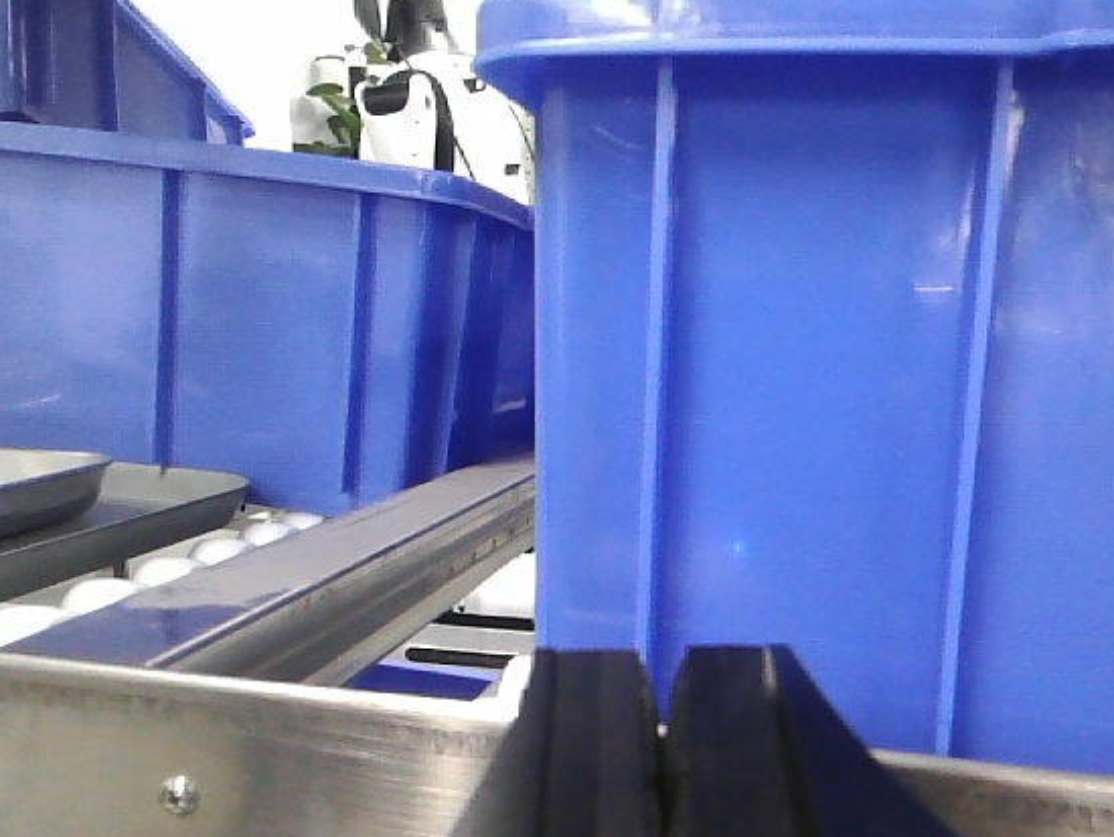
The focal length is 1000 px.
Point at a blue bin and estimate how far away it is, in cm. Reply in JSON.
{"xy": [306, 325], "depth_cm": 49.8}
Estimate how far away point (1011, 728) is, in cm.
21.8
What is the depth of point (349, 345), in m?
0.49
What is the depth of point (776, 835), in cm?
8.1
